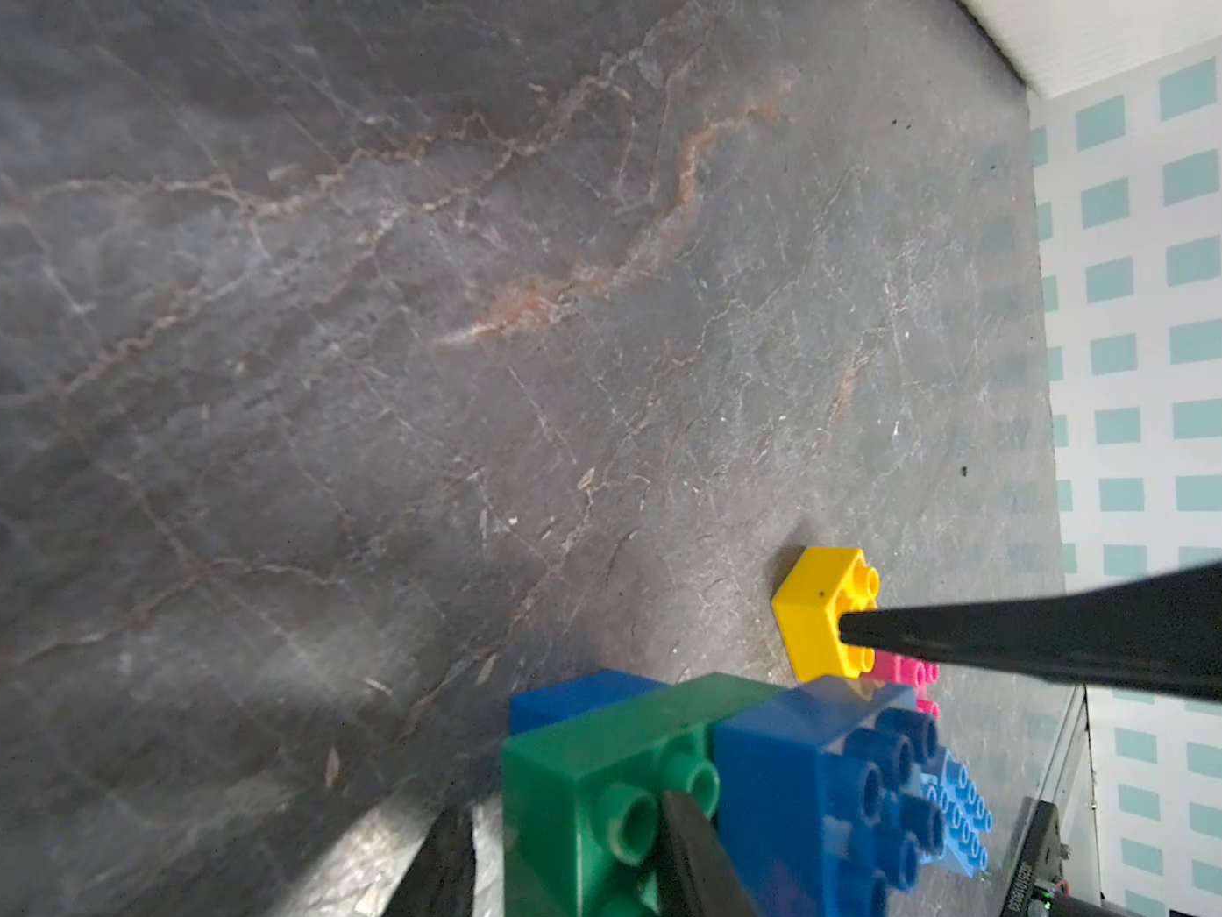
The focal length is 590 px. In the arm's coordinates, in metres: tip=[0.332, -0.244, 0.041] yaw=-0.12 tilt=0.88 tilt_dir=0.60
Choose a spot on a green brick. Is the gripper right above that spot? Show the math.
Green brick: pixel (580, 865)
Spot straight below the gripper: (555, 844)
Offset right in the picture ~ -0.004 m
Offset up in the picture ~ 0.002 m
Picture right, in the arm's axes = (cos(yaw), sin(yaw)) = (cos(-0.12), sin(-0.12)) = (0.993, -0.120)
Picture up, in the arm's axes = (-sin(yaw), cos(yaw)) = (0.120, 0.993)
Move = offset right * picture right + offset up * picture up = -0.004 * (0.993, -0.120) + 0.002 * (0.120, 0.993) = (-0.004, 0.002) m
Goal = tip + move = (0.332, -0.244) + (-0.004, 0.002) = (0.328, -0.242) m
Distance to move = sqrt((-0.004)**2 + 0.002**2) = 0.004 m
Lined up (within 0.02 m)? 0.004 < 0.02, so yes
